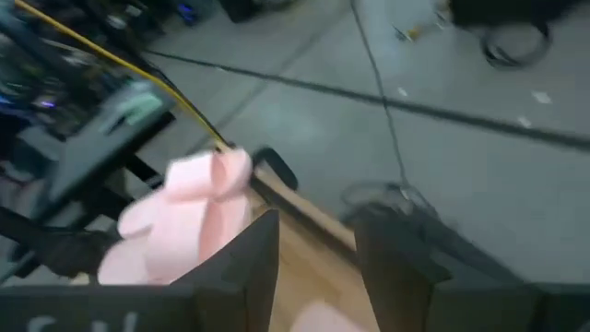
**Tell me if the spot at (504, 222) is nearer to the camera than 0.9 m. True or false?**
False.

**please estimate depth for the spot at (557, 111)
Use metres.**
1.391 m or so.

**Estimate how far from the lens the spot at (473, 160) is. Use metres.**
It's roughly 1.441 m from the lens.

**distance from the spot at (174, 111) to the spot at (504, 222), in metres?**
About 1.334 m, straight-line.

**From this vantage point, how far off is the spot at (320, 143), in metres?**
Roughly 2.076 m from the viewpoint.

**Which one is more distant from the lens: the spot at (562, 231) or the spot at (289, 302)?**
That's the spot at (562, 231).

